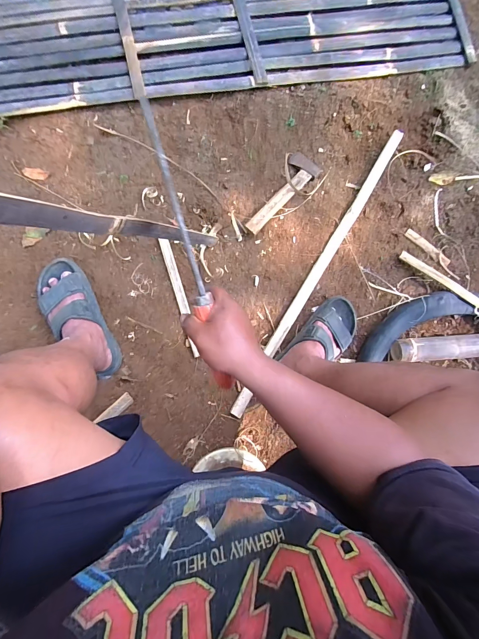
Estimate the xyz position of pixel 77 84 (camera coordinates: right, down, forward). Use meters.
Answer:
(-0.423, -0.611, 0.805)

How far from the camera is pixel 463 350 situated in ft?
2.564

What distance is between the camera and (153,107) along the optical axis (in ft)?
2.766

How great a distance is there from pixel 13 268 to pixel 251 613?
854 mm

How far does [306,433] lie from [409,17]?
124.1cm

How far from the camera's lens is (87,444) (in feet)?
1.125

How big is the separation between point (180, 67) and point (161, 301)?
2.080ft

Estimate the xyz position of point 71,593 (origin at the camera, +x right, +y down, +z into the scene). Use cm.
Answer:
(-10.7, 17.4, 19.6)

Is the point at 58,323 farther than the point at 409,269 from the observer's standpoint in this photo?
No

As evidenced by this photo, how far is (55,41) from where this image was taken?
82.7cm

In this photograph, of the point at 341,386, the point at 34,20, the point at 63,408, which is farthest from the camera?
the point at 34,20

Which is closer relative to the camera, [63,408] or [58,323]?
[63,408]

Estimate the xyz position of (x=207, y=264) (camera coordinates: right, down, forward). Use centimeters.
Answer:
(-8.1, -14.1, 79.1)

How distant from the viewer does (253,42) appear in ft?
2.802

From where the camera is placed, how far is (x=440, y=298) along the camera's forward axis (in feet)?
2.630

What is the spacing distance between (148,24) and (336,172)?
2.139ft

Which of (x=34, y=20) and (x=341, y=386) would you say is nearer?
(x=341, y=386)

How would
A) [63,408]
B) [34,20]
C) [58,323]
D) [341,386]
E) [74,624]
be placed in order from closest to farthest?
1. [74,624]
2. [63,408]
3. [341,386]
4. [58,323]
5. [34,20]

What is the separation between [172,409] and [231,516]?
52.5 centimetres

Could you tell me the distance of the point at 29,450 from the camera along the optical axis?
0.292 metres

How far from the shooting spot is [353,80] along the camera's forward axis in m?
0.905

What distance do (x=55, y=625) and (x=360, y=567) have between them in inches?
7.09

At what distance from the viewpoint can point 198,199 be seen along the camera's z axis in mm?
816
